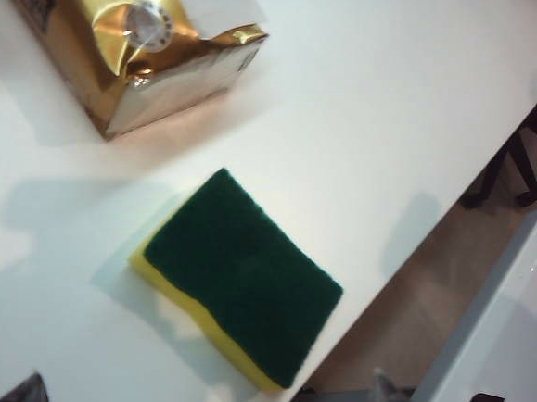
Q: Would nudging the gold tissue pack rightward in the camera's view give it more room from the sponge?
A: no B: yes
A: A
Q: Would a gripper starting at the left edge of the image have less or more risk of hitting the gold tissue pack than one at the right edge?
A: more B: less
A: A
